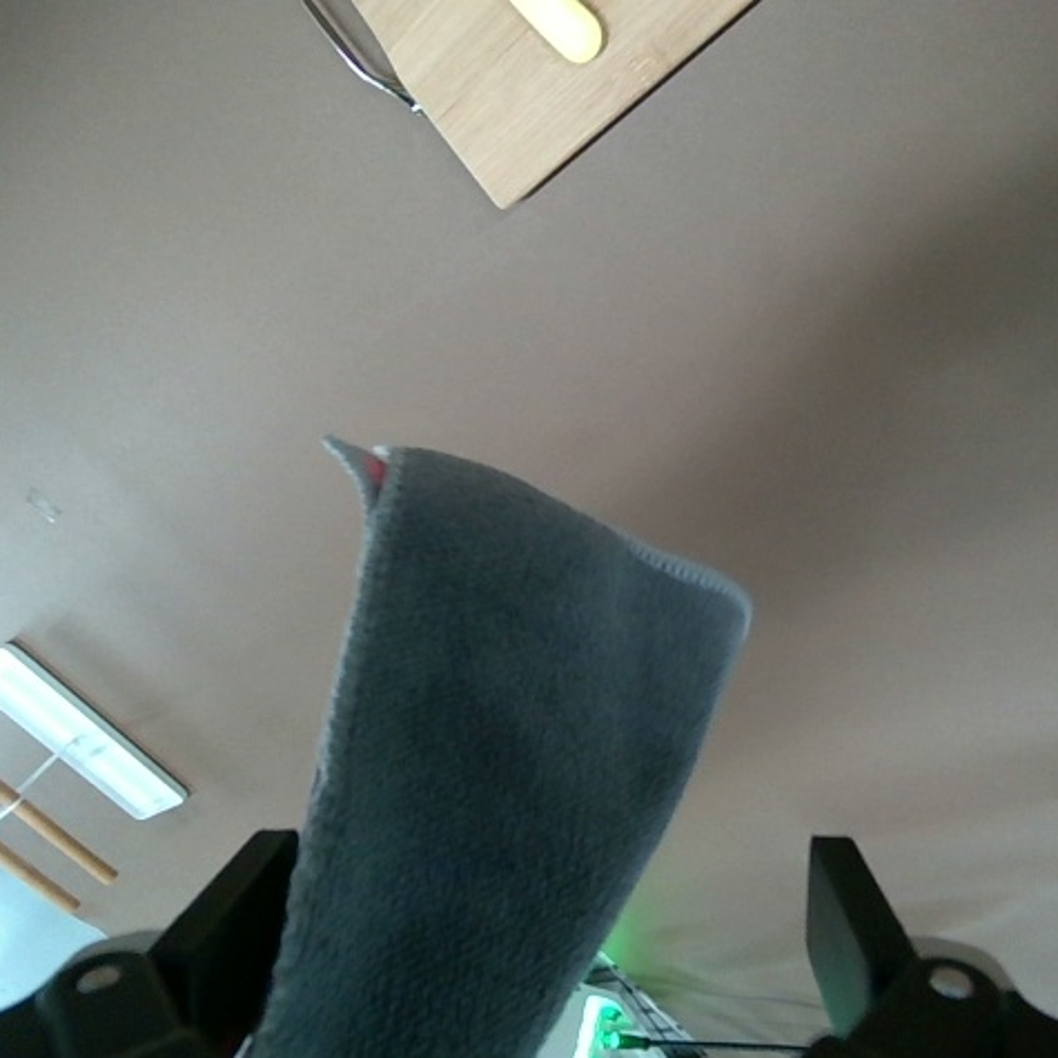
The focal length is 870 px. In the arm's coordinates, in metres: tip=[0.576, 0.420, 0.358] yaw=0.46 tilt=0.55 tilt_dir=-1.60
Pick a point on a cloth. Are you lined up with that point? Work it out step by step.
Cloth: at (504, 760)
Where the gripper would land: (569, 836)
Error right in the image ≈ -0.015 m
Error up in the image ≈ 0.013 m
Image right, in the arm's axes = (cos(yaw), sin(yaw)) = (cos(0.46), sin(0.46)) = (0.896, 0.444)
Image up, in the arm's axes = (-sin(yaw), cos(yaw)) = (-0.444, 0.896)
Move = error right × image right + error up × image up = -0.015 × (0.896, 0.444) + 0.013 × (-0.444, 0.896) = (-0.019, 0.005) m
Goal = tip + move = (0.576, 0.420) + (-0.019, 0.005) = (0.557, 0.425) m
Distance to move = √((-0.019)² + 0.005²) = 0.01965 m
Lined up (within 0.02 m)? 0.01965 < 0.02, so yes
